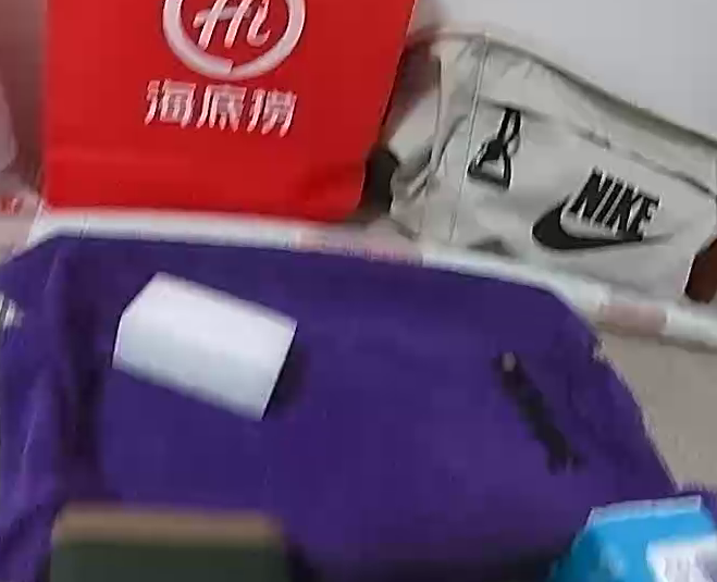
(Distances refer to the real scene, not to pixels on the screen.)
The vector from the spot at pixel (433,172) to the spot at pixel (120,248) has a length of 24.5cm.
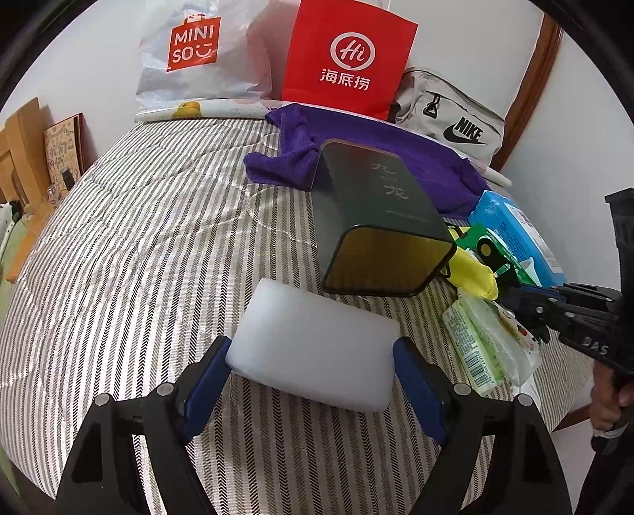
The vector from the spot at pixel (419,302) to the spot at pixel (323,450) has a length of 12.9cm.
